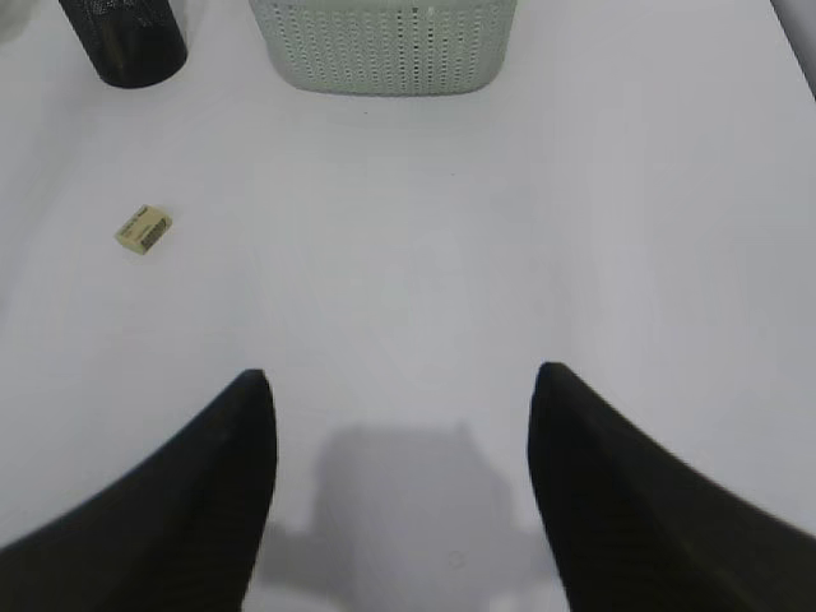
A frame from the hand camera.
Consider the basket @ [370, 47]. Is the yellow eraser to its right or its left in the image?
left
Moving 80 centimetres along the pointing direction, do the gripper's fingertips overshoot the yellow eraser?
yes
